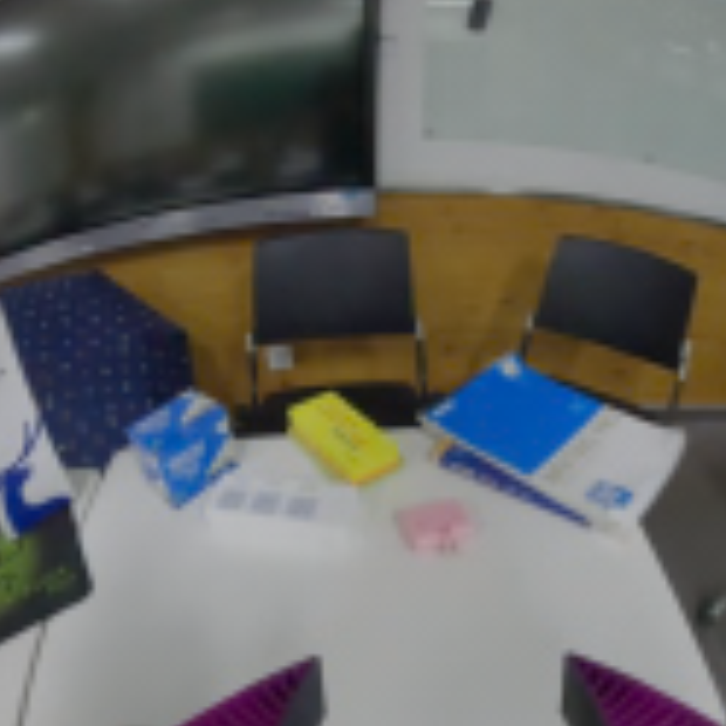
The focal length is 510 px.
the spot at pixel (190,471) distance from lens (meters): 0.6
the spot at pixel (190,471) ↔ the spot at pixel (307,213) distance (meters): 1.0
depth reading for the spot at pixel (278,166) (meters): 1.4
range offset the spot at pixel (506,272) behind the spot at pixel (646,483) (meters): 1.1
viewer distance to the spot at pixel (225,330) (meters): 1.7
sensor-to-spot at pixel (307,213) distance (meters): 1.4
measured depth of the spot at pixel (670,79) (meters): 1.3
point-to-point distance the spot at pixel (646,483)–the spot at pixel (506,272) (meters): 1.2
